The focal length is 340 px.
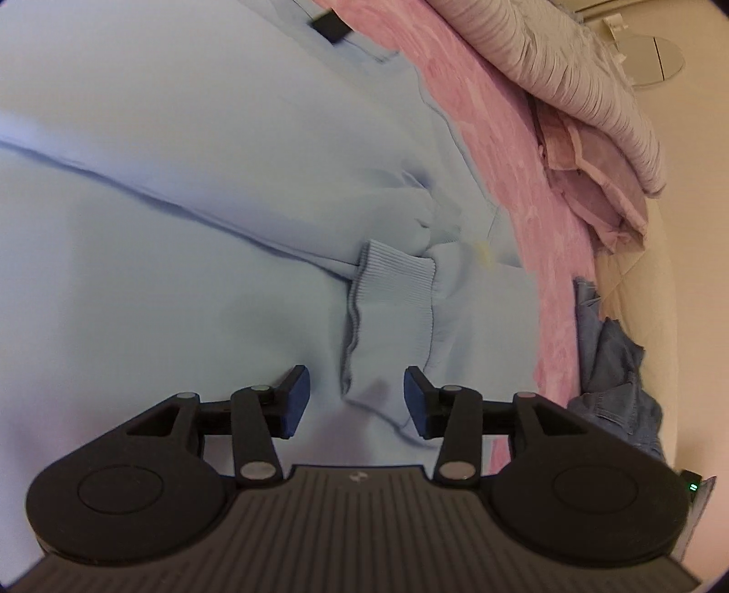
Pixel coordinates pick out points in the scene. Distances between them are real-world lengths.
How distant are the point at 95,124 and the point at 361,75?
211 millimetres

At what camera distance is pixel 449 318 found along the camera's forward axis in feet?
0.71

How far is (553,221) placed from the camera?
0.56 m

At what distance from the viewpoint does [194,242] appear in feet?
0.45

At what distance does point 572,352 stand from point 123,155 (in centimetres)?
68.0

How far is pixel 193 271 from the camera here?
0.438ft

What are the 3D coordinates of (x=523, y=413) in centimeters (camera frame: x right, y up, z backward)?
(4.6, -3.2, -8.3)

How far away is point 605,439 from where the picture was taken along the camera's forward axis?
0.06 m

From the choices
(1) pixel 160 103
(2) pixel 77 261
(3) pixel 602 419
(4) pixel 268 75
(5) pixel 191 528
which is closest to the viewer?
(5) pixel 191 528

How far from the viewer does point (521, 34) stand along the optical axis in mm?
412

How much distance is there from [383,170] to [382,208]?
35mm

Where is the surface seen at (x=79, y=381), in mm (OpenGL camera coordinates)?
(-102, -31, -93)

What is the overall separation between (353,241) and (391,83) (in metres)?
0.18

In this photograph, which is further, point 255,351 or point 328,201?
point 328,201

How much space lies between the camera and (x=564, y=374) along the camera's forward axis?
49.0 cm

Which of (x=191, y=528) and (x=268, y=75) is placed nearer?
(x=191, y=528)

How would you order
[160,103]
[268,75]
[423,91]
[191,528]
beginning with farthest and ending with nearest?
[423,91]
[268,75]
[160,103]
[191,528]

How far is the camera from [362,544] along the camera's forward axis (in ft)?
0.14

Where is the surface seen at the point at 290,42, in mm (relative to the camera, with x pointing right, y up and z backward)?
(-47, 182, -195)

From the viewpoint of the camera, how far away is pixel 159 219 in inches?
4.93

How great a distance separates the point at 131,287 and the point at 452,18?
56.0 cm

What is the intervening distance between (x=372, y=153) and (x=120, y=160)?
0.15m

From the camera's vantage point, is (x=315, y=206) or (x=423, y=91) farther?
(x=423, y=91)
